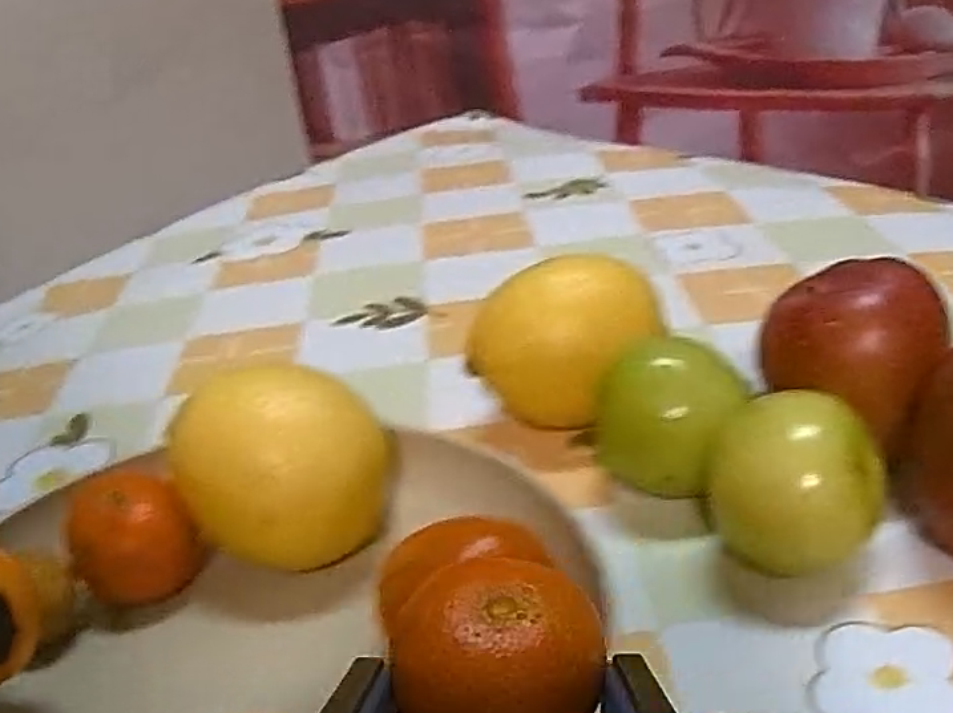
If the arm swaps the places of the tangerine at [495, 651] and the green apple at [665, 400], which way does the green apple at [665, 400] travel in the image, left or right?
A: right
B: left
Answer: B
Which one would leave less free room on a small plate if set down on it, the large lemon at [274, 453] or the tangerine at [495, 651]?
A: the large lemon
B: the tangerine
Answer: A
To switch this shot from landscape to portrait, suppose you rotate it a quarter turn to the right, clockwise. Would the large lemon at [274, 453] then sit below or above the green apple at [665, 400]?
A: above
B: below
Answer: A
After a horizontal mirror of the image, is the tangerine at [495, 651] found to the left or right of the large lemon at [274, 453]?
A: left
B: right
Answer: A
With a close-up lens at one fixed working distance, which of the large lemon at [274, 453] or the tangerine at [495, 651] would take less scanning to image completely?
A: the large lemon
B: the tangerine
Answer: B
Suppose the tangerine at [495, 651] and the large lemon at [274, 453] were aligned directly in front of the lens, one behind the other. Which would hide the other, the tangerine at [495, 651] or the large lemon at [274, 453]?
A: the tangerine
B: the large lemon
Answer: A
